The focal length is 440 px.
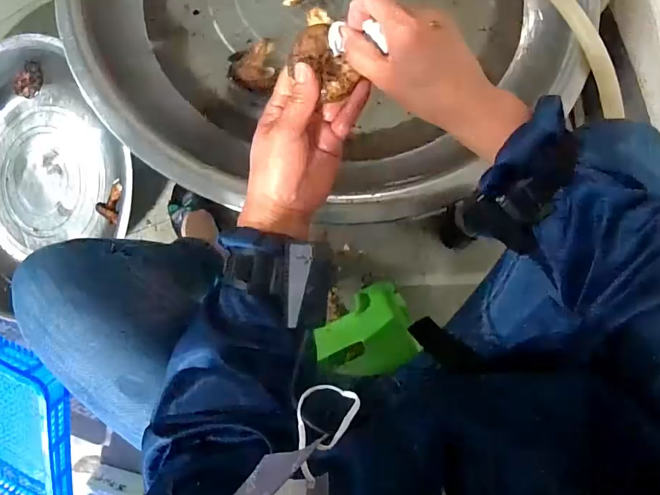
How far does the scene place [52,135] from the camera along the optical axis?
29.47 inches

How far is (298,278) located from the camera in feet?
1.102

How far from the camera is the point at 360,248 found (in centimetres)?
83.5

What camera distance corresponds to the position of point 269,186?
35.4cm

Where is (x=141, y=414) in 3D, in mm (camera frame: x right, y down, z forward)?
(-164, 152, 345)

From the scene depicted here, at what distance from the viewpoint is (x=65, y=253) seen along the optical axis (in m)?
0.346

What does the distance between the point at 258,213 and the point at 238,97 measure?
323mm

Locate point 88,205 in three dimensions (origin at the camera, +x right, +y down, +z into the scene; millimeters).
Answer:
(-472, -71, 766)

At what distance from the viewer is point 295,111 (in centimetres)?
33.9

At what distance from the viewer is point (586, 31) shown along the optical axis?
450 millimetres

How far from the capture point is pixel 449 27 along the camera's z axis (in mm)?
280

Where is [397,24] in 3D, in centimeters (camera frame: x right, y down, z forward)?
(5.0, -15.8, 28.4)

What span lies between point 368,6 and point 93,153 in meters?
0.683

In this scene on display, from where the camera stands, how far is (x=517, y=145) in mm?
288
